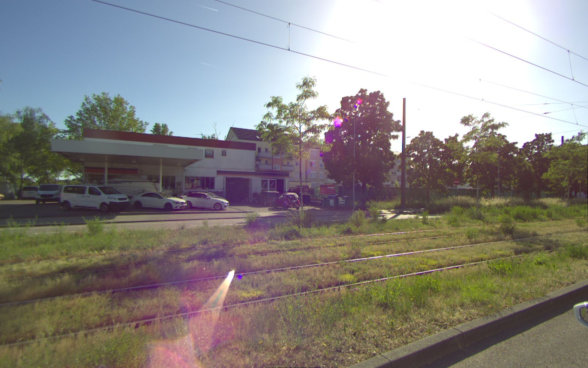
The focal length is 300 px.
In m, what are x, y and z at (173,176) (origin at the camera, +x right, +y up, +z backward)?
(-13.99, 1.07, -34.45)

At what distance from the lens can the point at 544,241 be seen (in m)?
9.24

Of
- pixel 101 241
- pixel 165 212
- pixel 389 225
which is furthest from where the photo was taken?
pixel 165 212

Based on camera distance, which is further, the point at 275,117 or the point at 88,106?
the point at 88,106

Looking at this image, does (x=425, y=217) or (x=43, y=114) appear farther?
(x=43, y=114)

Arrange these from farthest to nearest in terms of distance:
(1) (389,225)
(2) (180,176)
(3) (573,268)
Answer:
1. (2) (180,176)
2. (1) (389,225)
3. (3) (573,268)

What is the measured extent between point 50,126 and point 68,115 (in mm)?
3785

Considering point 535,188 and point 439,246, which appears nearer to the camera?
point 439,246

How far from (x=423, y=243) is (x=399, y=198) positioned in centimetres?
2630

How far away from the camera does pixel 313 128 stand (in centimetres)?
1175

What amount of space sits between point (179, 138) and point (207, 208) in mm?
12364

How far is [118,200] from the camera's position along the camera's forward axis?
73.7 feet

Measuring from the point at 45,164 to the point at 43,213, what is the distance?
112 feet

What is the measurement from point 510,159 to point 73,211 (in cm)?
5470

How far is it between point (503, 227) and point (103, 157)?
28512 millimetres

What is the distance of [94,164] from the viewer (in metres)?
30.8

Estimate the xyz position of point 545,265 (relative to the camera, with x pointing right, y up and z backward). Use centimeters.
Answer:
(477, -146, -576)

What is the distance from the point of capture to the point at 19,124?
4088cm

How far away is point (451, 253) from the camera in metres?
7.29

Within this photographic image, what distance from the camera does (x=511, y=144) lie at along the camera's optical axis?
45.4 m

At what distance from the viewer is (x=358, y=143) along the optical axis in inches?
1265

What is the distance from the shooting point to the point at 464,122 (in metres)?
18.0

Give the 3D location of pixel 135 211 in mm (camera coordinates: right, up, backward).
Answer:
(-11320, -1675, -21241)
